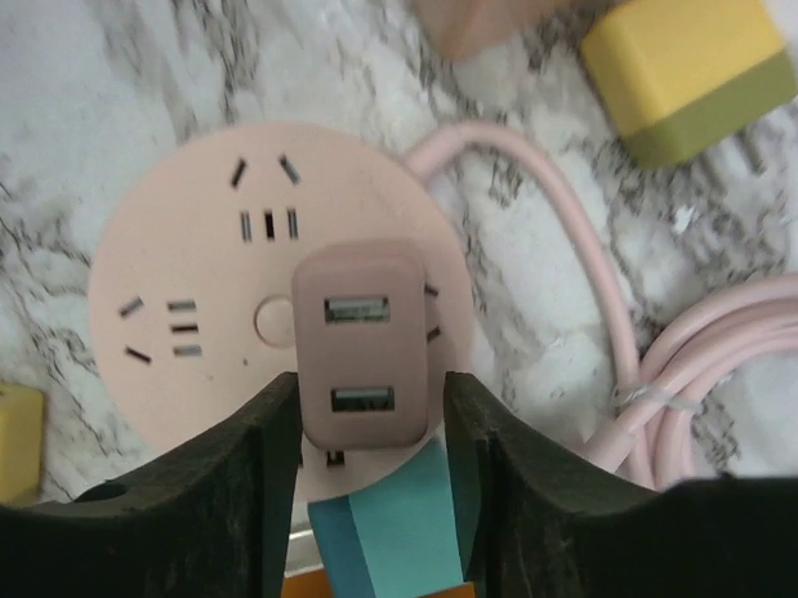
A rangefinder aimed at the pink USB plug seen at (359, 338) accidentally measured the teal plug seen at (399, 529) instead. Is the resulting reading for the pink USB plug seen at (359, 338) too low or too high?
too high

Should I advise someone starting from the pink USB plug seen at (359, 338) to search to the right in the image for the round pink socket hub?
no

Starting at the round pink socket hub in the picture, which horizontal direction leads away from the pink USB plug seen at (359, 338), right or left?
left

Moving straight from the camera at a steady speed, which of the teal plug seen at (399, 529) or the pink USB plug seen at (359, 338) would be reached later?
the teal plug

